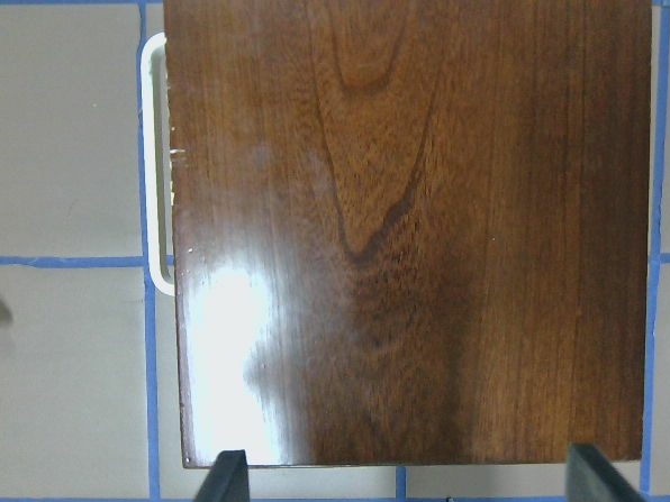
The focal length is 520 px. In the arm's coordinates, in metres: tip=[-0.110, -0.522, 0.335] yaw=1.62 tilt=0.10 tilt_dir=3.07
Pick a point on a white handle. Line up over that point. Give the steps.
White handle: pixel (155, 257)
Going straight down, the gripper lands at: (384, 372)
Offset right in the picture ≈ -0.158 m
Offset up in the picture ≈ 0.069 m
Picture right, in the arm's axes = (cos(yaw), sin(yaw)) = (cos(1.62), sin(1.62)) = (-0.049, 0.999)
Picture up, in the arm's axes = (-sin(yaw), cos(yaw)) = (-0.999, -0.049)
Move = offset right × picture right + offset up × picture up = -0.158 × (-0.049, 0.999) + 0.069 × (-0.999, -0.049) = (-0.061, -0.161) m
Target = tip + move = (-0.110, -0.522) + (-0.061, -0.161) = (-0.171, -0.683) m
Distance to move = √((-0.061)² + (-0.161)²) = 0.172 m
Lined up to begin with (within 0.02 m)? 0.172 ≥ 0.02, so no
